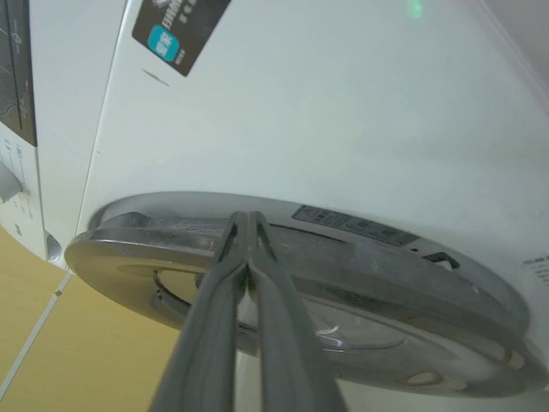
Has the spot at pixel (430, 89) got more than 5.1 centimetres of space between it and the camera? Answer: Yes.
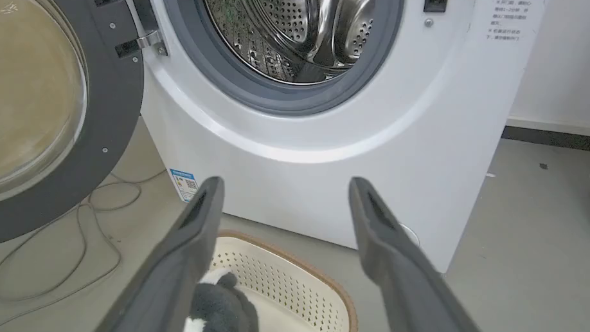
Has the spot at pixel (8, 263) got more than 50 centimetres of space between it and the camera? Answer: Yes.
